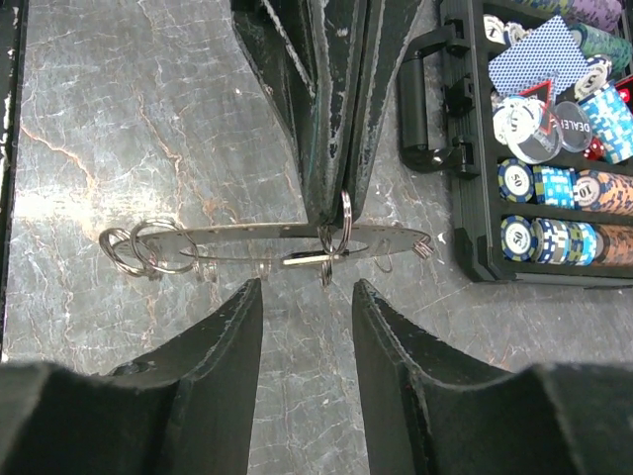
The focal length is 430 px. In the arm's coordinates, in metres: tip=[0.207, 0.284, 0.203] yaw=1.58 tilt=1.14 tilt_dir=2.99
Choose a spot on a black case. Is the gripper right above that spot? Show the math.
Black case: at (472, 155)
Going straight down, the gripper lands at: (225, 313)
Gap right in the picture ~ 0.195 m
Gap up in the picture ~ 0.135 m
Picture right, in the arm's axes = (cos(yaw), sin(yaw)) = (cos(1.58), sin(1.58)) = (-0.009, 1.000)
Picture up, in the arm's axes = (-sin(yaw), cos(yaw)) = (-1.000, -0.009)
Move = gap right * picture right + gap up * picture up = 0.195 * (-0.009, 1.000) + 0.135 * (-1.000, -0.009) = (-0.137, 0.194) m
Target = tip + move = (0.207, 0.284) + (-0.137, 0.194) = (0.070, 0.478) m
Distance to move = sqrt((-0.137)**2 + 0.194**2) = 0.237 m
Lined up (within 0.02 m)? 0.237 >= 0.02, so no
